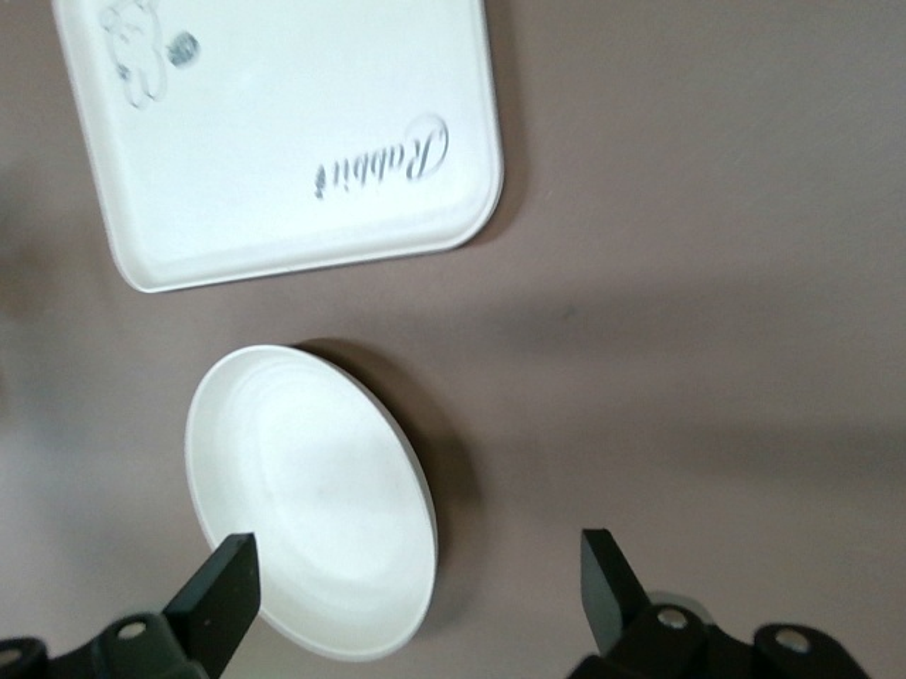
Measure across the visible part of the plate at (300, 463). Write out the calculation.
Actual size ≈ 20.0 cm
Opposite edges: (215, 364), (414, 634)
Size in pixels = √((414 − 215)² + (634 − 364)²) = 335 px
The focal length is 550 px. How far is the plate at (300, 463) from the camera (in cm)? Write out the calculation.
Depth = focal length × actual size ÷ size in pixels = 550 × 20.0 ÷ 335 = 32.8 cm
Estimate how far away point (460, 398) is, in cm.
28.7
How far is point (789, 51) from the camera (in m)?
0.187
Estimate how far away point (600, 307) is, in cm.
24.0
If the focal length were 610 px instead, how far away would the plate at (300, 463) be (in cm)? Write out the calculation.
Depth = focal length × actual size ÷ size in pixels = 610 × 20.0 ÷ 335 = 36.4 cm
